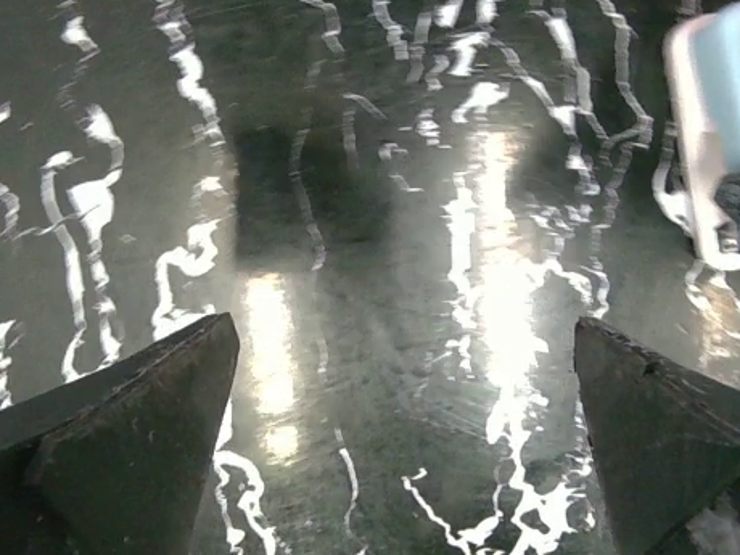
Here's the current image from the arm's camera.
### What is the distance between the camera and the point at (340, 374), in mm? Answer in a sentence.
Looking through the camera, the point at (340, 374) is about 272 millimetres away.

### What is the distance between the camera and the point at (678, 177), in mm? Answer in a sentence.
Looking through the camera, the point at (678, 177) is about 260 millimetres away.

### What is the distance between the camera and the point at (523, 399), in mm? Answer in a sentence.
Looking through the camera, the point at (523, 399) is about 281 millimetres away.

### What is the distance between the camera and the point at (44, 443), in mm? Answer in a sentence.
Looking through the camera, the point at (44, 443) is about 79 millimetres away.

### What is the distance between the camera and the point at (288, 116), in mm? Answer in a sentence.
Looking through the camera, the point at (288, 116) is about 245 millimetres away.

